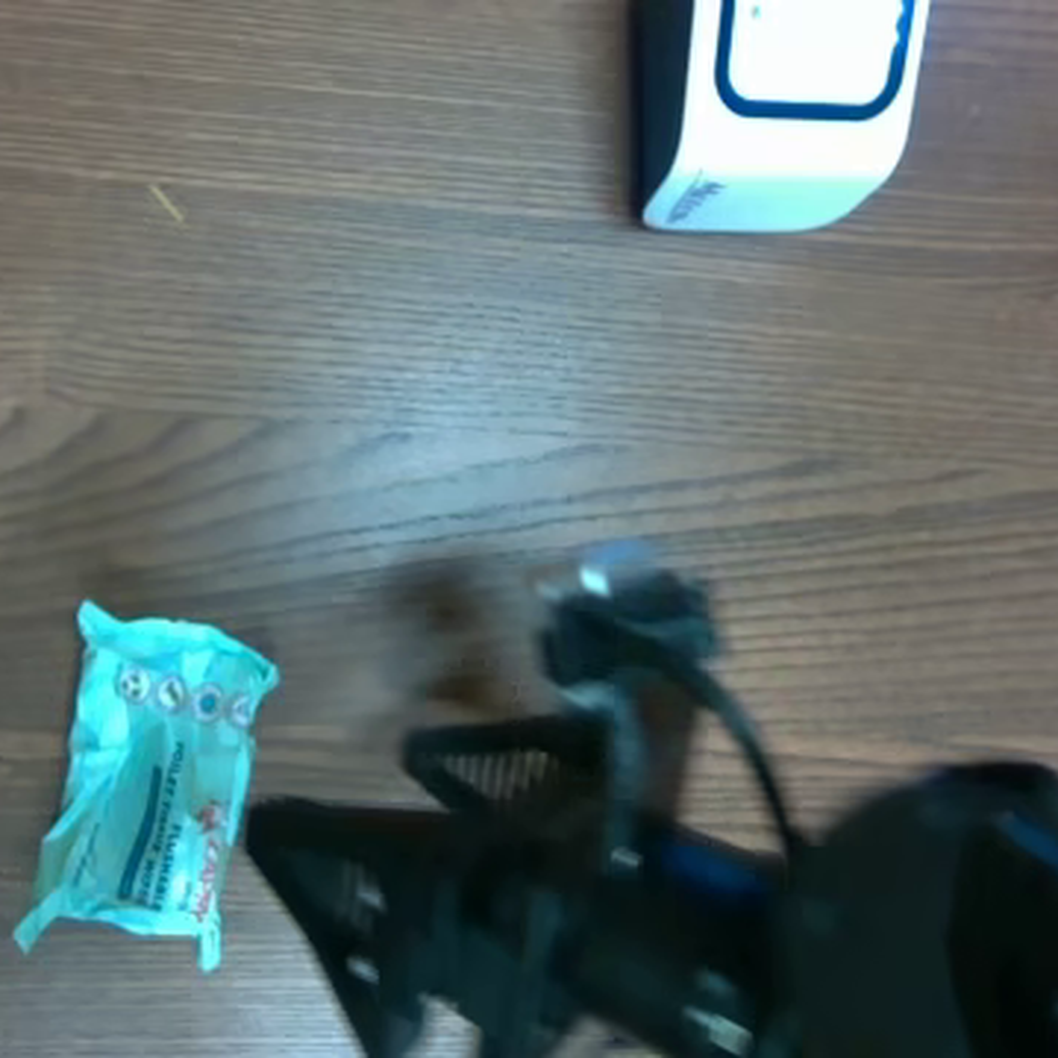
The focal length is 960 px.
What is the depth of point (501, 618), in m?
0.391
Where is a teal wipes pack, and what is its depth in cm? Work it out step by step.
Location: (174, 680)
Edges: (122, 928), (183, 625)
Size in the image = sqrt((183 - 122)**2 + (928 - 625)**2) = 309 px
Actual size ~ 11.0 cm
Depth = focal length * actual size / size in the image = 960 * 11.0 / 309 = 34.2 cm
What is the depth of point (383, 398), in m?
0.384
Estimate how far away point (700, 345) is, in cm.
40.5
